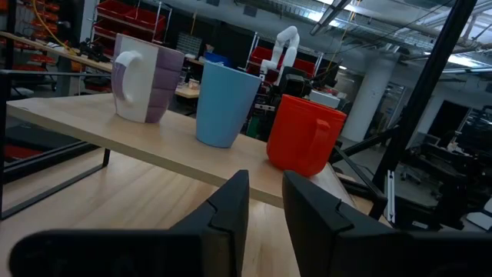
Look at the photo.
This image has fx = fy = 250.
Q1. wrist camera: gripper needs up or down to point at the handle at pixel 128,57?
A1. Up

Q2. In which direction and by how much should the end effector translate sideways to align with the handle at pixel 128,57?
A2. Left by 15 cm

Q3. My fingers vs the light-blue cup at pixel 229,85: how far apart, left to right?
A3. Left by 3 cm

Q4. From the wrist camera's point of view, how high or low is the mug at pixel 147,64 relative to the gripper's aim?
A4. Up by 4 cm

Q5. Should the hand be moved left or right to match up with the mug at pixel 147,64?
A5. Left

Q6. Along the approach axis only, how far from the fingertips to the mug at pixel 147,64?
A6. 22 cm

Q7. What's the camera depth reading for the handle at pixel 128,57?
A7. 28 cm

